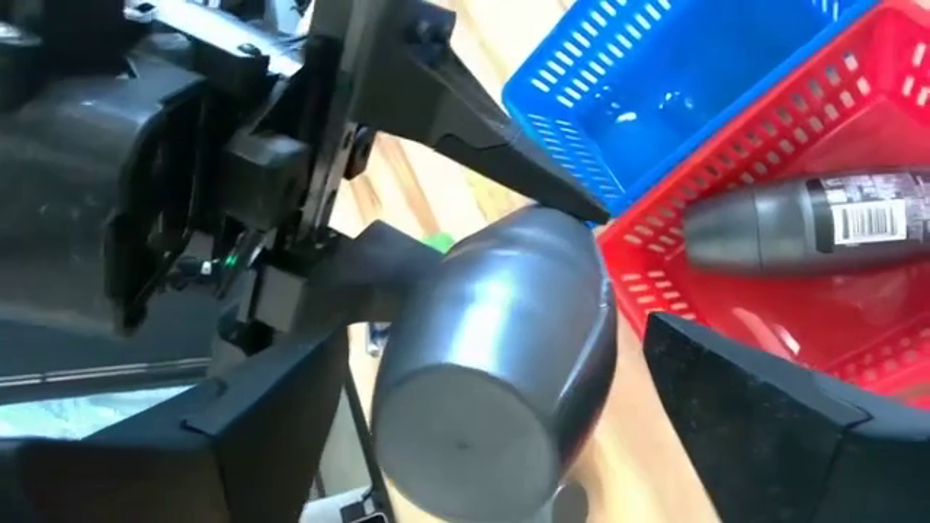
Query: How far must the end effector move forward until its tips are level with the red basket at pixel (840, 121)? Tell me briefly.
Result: 0.130 m ahead.
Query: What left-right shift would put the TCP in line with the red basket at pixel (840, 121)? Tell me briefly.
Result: About 0.165 m right.
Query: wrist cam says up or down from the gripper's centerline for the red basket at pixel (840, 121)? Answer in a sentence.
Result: Shift up, then it points at the red basket at pixel (840, 121).
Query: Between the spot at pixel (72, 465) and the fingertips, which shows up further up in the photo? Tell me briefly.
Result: The fingertips are further up in the photo.
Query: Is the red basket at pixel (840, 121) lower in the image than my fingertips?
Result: No.
